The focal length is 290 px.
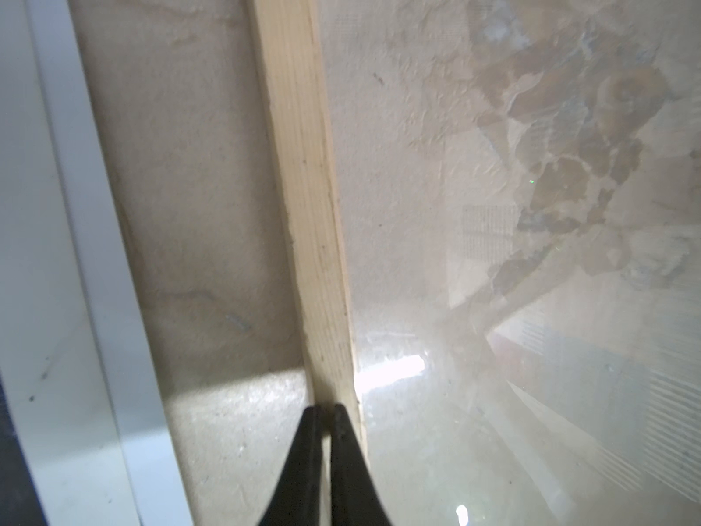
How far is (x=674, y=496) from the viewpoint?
0.210 metres

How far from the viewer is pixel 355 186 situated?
0.344ft

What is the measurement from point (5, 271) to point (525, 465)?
22.6 centimetres

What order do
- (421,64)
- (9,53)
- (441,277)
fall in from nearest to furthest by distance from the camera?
(9,53), (421,64), (441,277)

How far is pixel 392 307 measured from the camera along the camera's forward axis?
120 mm

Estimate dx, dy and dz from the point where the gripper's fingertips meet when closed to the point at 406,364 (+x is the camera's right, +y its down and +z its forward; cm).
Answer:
(3.2, -0.9, 3.2)

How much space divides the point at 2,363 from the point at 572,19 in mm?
223

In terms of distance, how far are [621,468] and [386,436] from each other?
0.515 feet

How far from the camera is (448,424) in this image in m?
0.141

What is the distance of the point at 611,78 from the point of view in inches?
5.13

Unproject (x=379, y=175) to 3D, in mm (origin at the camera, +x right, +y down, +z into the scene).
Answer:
(10, -30, 107)

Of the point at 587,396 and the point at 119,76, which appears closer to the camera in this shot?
the point at 119,76

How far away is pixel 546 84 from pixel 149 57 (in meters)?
0.142

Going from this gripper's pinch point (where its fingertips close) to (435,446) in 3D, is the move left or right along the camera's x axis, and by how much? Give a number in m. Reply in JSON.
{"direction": "right", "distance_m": 0.047}

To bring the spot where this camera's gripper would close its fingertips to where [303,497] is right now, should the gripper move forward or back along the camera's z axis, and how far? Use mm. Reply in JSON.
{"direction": "back", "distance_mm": 34}

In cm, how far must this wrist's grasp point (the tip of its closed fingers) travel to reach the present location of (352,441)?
2.1

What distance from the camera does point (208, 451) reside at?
0.107 m

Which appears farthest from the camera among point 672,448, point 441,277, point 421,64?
point 672,448

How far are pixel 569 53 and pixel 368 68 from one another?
8.5 cm

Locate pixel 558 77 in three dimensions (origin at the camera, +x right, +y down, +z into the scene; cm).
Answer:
(8.2, -6.9, 12.2)

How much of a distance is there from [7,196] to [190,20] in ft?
0.222

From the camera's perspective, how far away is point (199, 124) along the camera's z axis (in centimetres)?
8.5

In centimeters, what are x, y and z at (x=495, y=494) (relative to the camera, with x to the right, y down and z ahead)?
(7.3, 11.0, 16.0)

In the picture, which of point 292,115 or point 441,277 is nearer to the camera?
point 292,115

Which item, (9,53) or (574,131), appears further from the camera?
(574,131)

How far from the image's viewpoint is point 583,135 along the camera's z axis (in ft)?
0.432

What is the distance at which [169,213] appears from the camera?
0.087m
